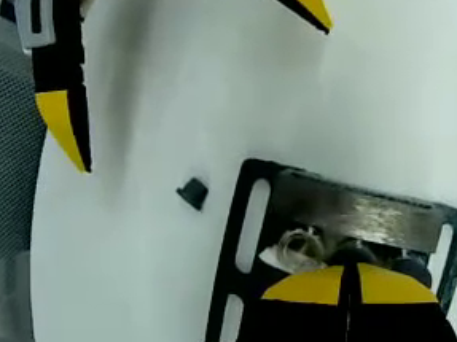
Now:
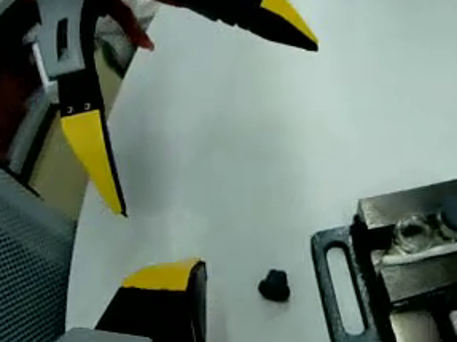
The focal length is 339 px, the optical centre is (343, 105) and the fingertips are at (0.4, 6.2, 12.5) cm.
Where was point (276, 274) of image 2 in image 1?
[195, 185]
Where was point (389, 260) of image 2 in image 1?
[268, 258]
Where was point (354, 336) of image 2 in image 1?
[239, 272]
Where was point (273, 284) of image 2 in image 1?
[189, 194]
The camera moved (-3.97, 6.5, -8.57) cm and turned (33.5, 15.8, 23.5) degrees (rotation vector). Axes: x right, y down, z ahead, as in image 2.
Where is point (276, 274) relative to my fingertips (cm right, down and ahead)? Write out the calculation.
In image 1: (195, 185)
Lens distortion: significant, but it mostly cancels in the depth
Corrected for the turn = (195, 185) rotated by (-33.5, -15.8, -23.5) degrees = (77, 674)
Shift in y = 674 - 274 = 400 px
Pixels from centre = 674 - 105 = 569 px
Depth = (focal length * move down - pixels from centre * move ahead) / shift = (339 * 6.5 - 569 * (-8.57)) / 400 = (2203.5 - (-4876.33)) / 400 = 7079.83 / 400 = 17.7 cm
Right of the camera ~ -3.9 cm
Down from the camera ~ 9.8 cm
Offset = (right, down, depth) - fingertips = (-3.9, 9.8, 17.7) - (0.4, 6.2, 12.5) = (-4.3, 3.6, 5.2) cm
If I closed now, would that point be between the fingertips? no
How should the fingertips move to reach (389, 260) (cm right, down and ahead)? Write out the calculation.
In image 1: (268, 258)
Lens distortion: significant, but it mostly cancels in the depth
Corrected for the turn = (268, 258) rotated by (-33.5, -15.8, -23.5) degrees = (257, 768)
Shift in y = 768 - 260 = 508 px
Pixels from centre = 768 - 105 = 663 px
Depth = (focal length * move down - pixels from centre * move ahead) / shift = (339 * 6.5 - 663 * (-8.57)) / 508 = (2203.5 - (-5681.91)) / 508 = 7885.41 / 508 = 15.5 cm
Right of the camera ~ 2.3 cm
Down from the camera ~ 7.7 cm
Offset = (right, down, depth) - fingertips = (2.3, 7.7, 15.5) - (0.4, 6.2, 12.5) = (1.9, 1.5, 3.0) cm
If I closed now, would that point be between the fingertips? no
